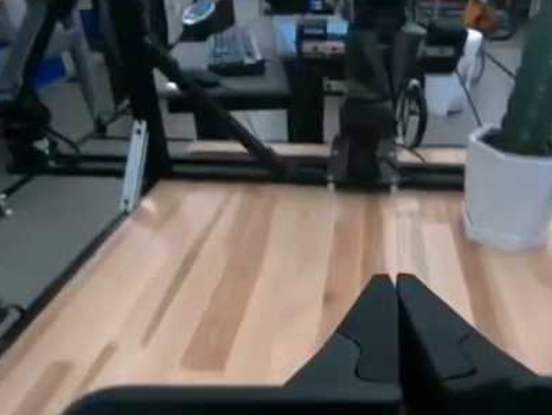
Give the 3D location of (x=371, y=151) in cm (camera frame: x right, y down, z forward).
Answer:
(16.4, -9.6, 75.4)

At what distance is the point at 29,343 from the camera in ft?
1.695

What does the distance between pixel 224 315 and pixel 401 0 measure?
401 millimetres

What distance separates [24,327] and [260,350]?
0.267 metres

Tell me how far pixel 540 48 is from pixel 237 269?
1.545 feet

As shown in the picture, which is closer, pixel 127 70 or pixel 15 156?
pixel 127 70

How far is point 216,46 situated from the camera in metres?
1.430

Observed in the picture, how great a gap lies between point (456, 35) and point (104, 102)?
12.051 ft

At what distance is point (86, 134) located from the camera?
11.013 ft

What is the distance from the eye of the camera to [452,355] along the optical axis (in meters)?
0.063

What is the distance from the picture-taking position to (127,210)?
0.756 meters

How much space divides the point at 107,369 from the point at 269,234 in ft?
0.933

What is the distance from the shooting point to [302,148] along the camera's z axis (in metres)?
0.949

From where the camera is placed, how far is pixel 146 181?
0.827m

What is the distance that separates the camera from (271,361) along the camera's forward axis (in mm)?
464

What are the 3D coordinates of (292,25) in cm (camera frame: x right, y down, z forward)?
(5.3, -53.5, 134.5)

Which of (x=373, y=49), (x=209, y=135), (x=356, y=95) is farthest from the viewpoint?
(x=209, y=135)

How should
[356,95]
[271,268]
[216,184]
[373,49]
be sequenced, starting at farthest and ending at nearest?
[216,184]
[356,95]
[271,268]
[373,49]

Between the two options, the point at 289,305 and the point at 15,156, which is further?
the point at 15,156

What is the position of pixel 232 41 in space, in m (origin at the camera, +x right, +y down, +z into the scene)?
(-0.134, -0.540, 1.509)

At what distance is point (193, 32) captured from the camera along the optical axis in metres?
1.836

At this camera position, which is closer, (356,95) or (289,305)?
(289,305)
